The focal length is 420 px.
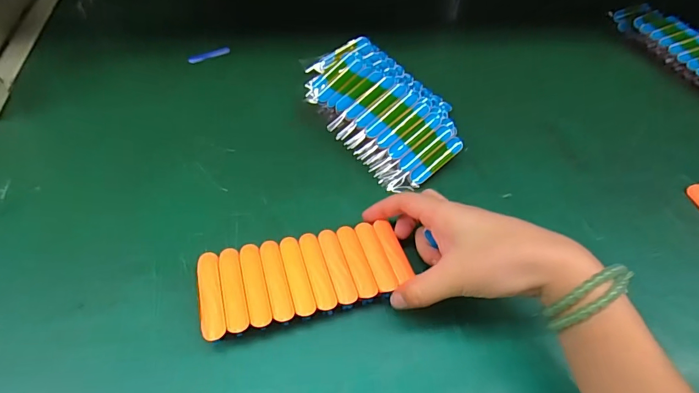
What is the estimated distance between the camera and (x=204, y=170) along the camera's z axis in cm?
39.7

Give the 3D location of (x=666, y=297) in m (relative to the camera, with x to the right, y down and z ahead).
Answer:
(0.254, 0.081, 0.334)

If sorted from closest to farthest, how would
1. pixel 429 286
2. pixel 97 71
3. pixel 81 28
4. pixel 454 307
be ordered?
pixel 429 286, pixel 454 307, pixel 97 71, pixel 81 28

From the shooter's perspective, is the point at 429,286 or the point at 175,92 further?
the point at 175,92

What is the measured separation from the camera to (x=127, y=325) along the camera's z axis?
297 millimetres

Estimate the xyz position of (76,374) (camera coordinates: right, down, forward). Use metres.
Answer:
(-0.181, 0.118, 0.275)

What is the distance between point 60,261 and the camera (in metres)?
0.33

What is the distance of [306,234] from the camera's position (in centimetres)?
33.7

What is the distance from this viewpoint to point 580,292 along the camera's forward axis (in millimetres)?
237

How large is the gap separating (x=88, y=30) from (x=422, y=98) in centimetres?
43.4

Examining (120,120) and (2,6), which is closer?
(120,120)

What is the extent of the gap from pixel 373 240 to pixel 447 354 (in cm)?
10.0

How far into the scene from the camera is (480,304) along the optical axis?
0.33 m

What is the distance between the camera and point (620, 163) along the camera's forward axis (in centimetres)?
41.6

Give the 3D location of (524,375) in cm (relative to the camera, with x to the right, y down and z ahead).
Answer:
(12.2, 12.5, 28.9)

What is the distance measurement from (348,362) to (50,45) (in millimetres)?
518

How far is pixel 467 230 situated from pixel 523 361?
108 mm

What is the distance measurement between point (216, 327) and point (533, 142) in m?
0.35

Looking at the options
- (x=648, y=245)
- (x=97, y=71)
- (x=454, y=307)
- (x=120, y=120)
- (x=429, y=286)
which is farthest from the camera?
(x=97, y=71)

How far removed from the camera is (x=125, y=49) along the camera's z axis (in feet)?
1.67

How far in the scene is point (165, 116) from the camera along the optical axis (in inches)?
17.40

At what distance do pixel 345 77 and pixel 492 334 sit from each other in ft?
0.94

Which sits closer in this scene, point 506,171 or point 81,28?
point 506,171
